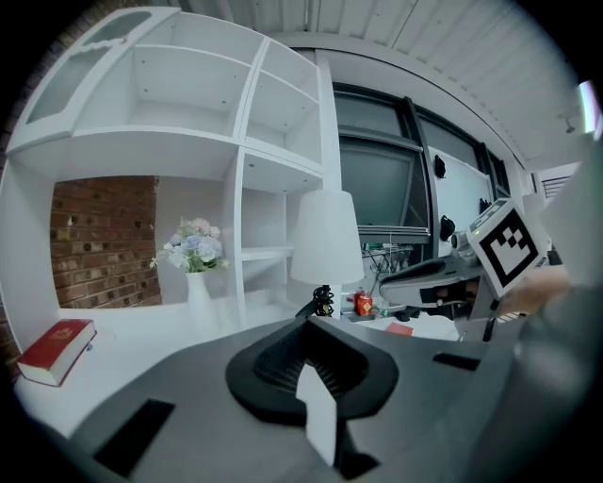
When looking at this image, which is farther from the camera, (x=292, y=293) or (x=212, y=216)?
(x=292, y=293)

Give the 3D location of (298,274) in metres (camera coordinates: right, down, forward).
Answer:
(-0.010, 0.058, 0.261)

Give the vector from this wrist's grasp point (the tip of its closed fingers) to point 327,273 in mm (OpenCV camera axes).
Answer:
(32, -4, 124)

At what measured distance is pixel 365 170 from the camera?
3.437 ft

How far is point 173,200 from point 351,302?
1.34m

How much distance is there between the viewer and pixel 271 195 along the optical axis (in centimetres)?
61.5

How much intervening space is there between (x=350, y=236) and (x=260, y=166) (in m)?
0.29

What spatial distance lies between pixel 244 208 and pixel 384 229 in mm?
943

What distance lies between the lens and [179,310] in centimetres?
35.1

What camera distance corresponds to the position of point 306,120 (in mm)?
472

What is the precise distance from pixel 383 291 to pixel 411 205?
132.1 centimetres

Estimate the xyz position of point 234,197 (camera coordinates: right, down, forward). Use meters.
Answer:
(-0.146, -0.098, 0.276)

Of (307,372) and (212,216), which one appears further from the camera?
(212,216)

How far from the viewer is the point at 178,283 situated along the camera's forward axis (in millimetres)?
414

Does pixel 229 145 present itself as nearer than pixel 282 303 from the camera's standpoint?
Yes

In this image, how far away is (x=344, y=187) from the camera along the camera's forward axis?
106.3 cm

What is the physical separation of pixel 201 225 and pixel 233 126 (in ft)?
0.94

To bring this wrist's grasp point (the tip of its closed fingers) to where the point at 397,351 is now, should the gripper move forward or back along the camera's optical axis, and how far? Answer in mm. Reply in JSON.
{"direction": "back", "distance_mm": 57}

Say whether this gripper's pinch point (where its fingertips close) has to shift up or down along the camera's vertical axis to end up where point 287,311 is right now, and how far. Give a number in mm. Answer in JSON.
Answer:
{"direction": "down", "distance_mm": 203}

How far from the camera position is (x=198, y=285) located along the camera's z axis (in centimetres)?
32.4

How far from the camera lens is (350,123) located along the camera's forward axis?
1.00m

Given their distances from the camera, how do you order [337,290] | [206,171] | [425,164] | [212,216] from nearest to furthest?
[206,171], [212,216], [337,290], [425,164]

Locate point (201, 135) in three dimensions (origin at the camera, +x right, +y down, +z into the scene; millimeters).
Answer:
(-209, -222, 212)

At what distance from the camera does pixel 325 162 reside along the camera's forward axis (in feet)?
1.44

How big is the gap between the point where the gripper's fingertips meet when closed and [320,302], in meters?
0.21

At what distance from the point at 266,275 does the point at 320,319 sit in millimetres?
616

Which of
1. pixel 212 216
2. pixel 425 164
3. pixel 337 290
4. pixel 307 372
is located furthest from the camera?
pixel 425 164
